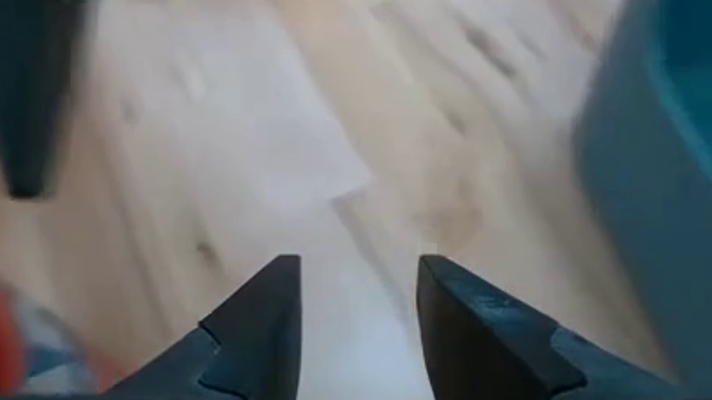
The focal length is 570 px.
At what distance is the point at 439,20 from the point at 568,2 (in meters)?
0.067

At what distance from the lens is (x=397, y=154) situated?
244 mm

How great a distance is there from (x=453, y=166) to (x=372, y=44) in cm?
7.3

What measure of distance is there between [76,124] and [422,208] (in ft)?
0.498

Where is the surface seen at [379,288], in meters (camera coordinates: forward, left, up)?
(0.217, -0.008, -0.033)

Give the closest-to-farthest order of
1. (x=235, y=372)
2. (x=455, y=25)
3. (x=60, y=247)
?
(x=235, y=372) < (x=60, y=247) < (x=455, y=25)

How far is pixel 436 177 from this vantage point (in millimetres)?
241

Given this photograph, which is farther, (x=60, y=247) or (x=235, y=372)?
(x=60, y=247)

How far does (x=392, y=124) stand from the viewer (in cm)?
25.1

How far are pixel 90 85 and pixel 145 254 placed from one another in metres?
0.088

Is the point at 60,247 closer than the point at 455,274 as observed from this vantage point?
No

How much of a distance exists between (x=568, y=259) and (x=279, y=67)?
14.7 cm

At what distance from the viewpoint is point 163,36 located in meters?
0.262

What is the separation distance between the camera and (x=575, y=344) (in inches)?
2.90

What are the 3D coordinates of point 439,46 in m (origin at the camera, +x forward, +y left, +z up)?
(0.273, -0.039, 0.073)

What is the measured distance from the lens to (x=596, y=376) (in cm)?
6.5

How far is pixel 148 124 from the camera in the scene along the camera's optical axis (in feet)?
0.788

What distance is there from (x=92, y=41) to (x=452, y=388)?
240 millimetres

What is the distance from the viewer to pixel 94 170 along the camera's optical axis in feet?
0.747

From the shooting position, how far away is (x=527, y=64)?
0.892ft

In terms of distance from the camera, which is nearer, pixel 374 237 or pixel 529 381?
pixel 529 381

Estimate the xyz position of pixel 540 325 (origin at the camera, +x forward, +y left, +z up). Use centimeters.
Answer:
(7.9, -2.4, -1.7)

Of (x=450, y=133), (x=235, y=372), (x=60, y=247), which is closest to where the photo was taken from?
(x=235, y=372)
